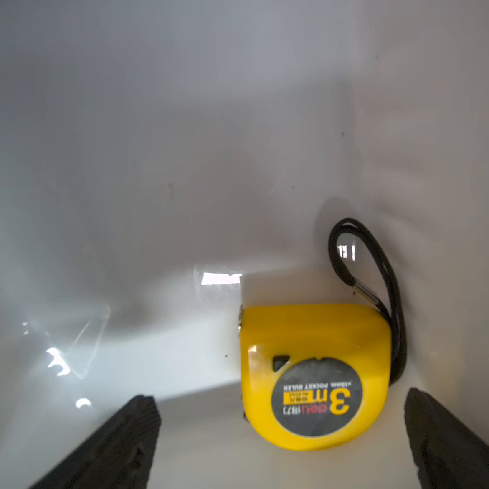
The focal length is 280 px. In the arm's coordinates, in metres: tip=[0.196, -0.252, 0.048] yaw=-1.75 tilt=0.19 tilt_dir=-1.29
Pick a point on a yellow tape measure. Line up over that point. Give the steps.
Yellow tape measure: pixel (315, 374)
Going straight down, the gripper lands at: (278, 388)
Gap right in the picture ~ 0.014 m
Gap up in the picture ~ 0.003 m
Picture right, in the arm's axes = (cos(yaw), sin(yaw)) = (cos(-1.75), sin(-1.75)) = (-0.178, -0.984)
Picture up, in the arm's axes = (-sin(yaw), cos(yaw)) = (0.984, -0.178)
Move = gap right * picture right + gap up * picture up = 0.014 * (-0.178, -0.984) + 0.003 * (0.984, -0.178) = (0.000, -0.014) m
New position = tip + move = (0.196, -0.252) + (0.000, -0.014) = (0.196, -0.266) m
Length of the move = sqrt(0.000**2 + (-0.014)**2) = 0.014 m
Lined up before moving (within 0.02 m)? 0.014 < 0.02, so yes
